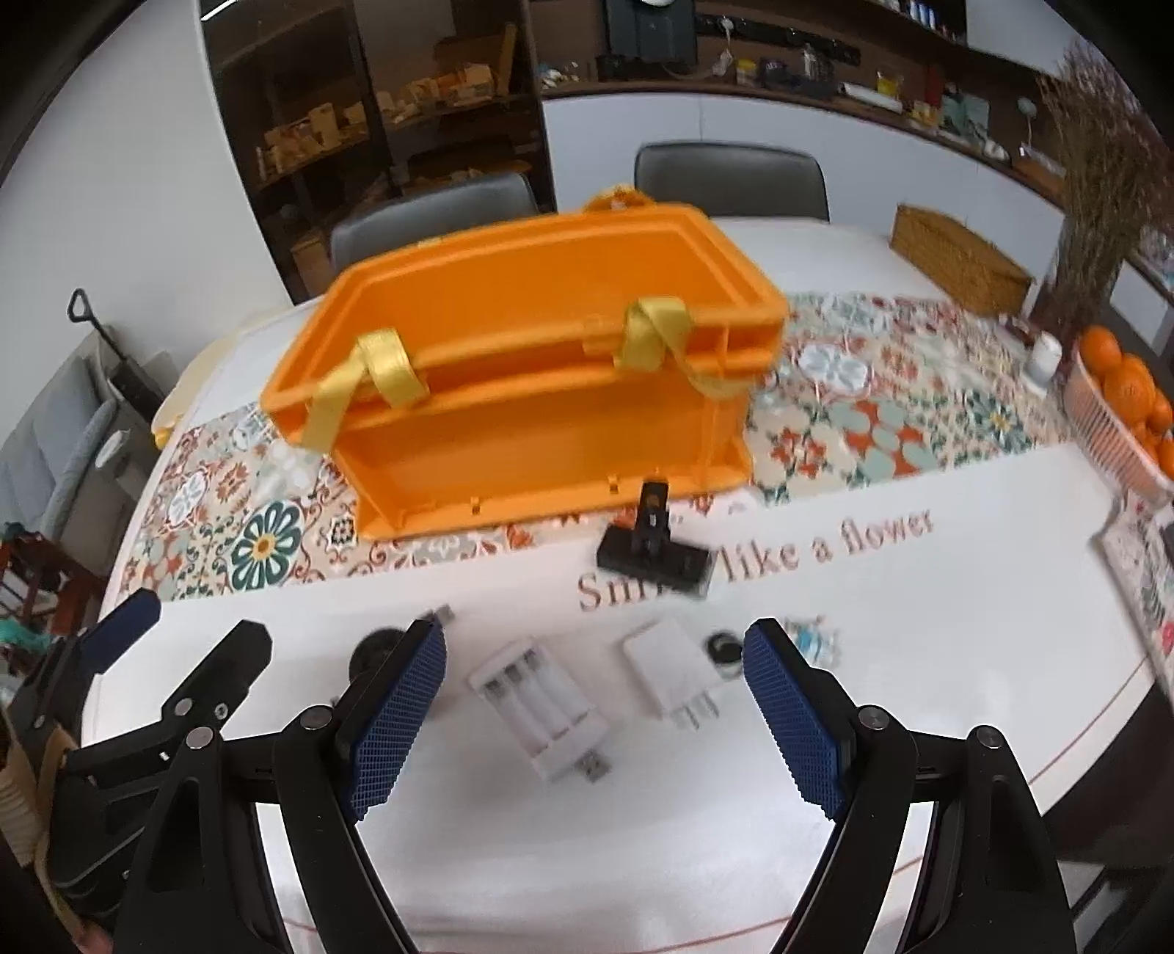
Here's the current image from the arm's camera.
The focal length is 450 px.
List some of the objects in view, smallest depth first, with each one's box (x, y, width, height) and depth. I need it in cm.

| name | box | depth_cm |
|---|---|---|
| white power adapter | [621, 619, 101, 110] | 22.3 |
| white bottle | [485, 679, 66, 78] | 22.8 |
| white bottle | [505, 663, 65, 76] | 23.6 |
| small black round object | [349, 628, 56, 54] | 24.0 |
| white bottle | [523, 649, 68, 75] | 24.1 |
| small black round object | [706, 631, 37, 38] | 24.3 |
| black clip | [597, 481, 117, 114] | 26.6 |
| orange plastic crate | [262, 205, 526, 334] | 30.8 |
| gray chair | [331, 172, 207, 100] | 61.6 |
| gray chair | [635, 141, 194, 80] | 63.0 |

